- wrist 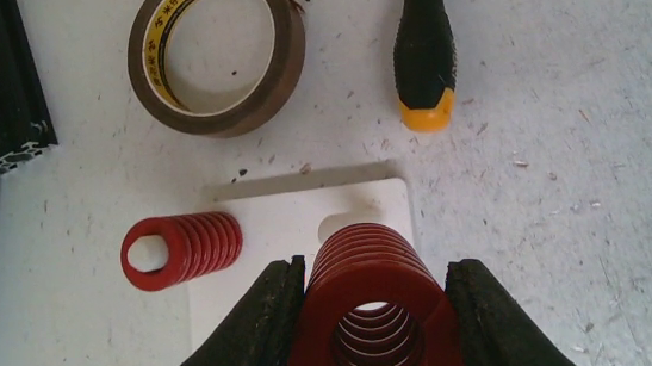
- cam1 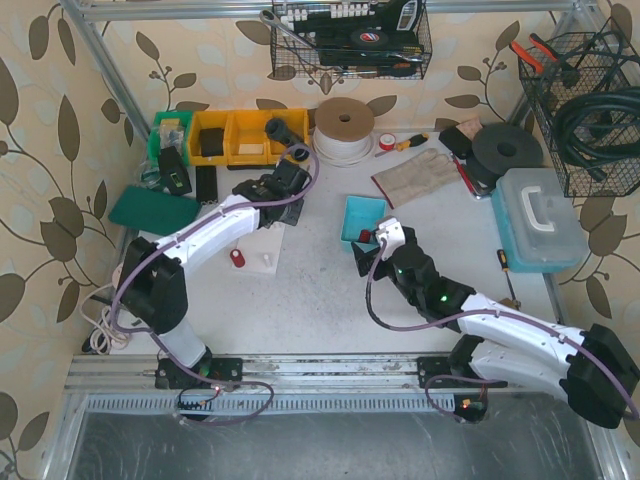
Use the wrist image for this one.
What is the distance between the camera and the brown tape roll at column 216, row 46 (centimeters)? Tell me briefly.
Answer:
From the lens, the brown tape roll at column 216, row 46 is about 27cm away.
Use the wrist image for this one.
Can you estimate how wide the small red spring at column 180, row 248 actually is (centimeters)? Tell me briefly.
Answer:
The small red spring at column 180, row 248 is approximately 3cm in width.
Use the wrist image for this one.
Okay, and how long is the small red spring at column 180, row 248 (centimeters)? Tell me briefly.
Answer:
At full length, the small red spring at column 180, row 248 measures close to 6cm.
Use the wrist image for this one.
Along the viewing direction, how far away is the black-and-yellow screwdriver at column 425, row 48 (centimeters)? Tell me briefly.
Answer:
The black-and-yellow screwdriver at column 425, row 48 appears at a camera distance of 21cm.
